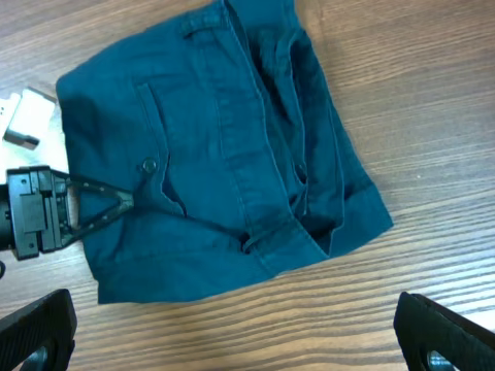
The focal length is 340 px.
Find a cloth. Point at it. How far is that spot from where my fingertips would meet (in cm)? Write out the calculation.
Where the fingertips would meet: pixel (241, 307), depth ≈ 9.5 cm
Cloth: pixel (202, 125), depth ≈ 32.5 cm
Forward = object depth - fingertip depth = 32.5 - 9.5 = 23.0 cm
Right of the fingertips ≈ -3.8 cm
Down from the fingertips ≈ -9.3 cm
Total distance = √(forward² + right² + down²) = √(23.0² + (-3.8)² + (-9.3)²) = 25.1 cm
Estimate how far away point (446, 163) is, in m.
0.300
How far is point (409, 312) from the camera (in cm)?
8.8
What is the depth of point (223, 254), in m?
0.325
